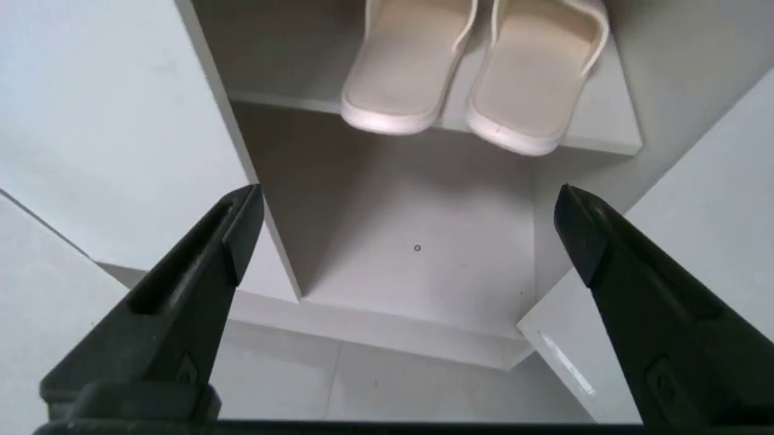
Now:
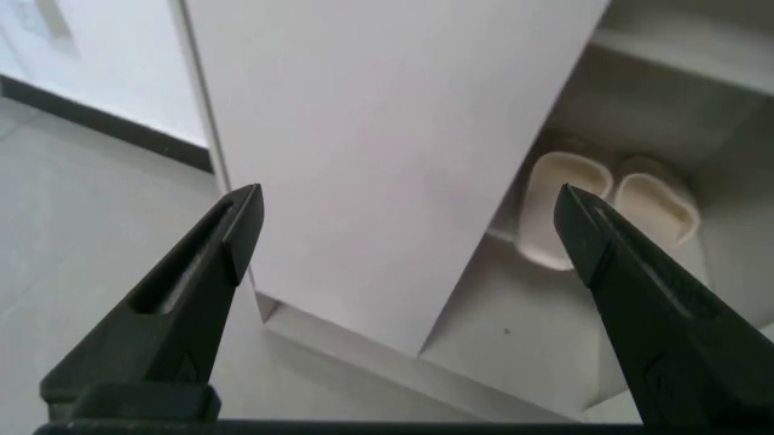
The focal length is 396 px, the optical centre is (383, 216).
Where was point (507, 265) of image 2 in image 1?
[414, 169]
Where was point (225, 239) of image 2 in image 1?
on the gripper
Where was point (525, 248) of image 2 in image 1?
[353, 115]
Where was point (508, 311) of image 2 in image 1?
[418, 223]
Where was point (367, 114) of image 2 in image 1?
out of view
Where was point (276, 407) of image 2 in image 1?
hidden
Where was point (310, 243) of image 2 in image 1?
[67, 172]
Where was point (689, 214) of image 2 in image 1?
[596, 21]
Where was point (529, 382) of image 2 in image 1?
[448, 303]
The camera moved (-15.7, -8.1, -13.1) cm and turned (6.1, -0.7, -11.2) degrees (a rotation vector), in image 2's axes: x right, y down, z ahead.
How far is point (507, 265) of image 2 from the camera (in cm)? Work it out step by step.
In image 1: (414, 169)
Lens distortion: small
Without the rotation = (414, 169) rotated by (-6.1, 0.7, 11.2) degrees = (423, 218)
Shift in x = 423 - 507 = -84 px
Pixels from centre = 423 - 383 = 40 px
Depth = (focal length × move right - pixels from centre × move ahead) / shift = (396 × (-15.7) - 40 × (-13.1)) / (-84) = (-6217.2 - (-524)) / (-84) = -5693.2 / (-84) = 67.8 cm
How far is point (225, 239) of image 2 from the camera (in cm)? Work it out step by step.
In image 1: it moves with the camera, so can't triangulate
Depth by eye ≈ 9.9 cm
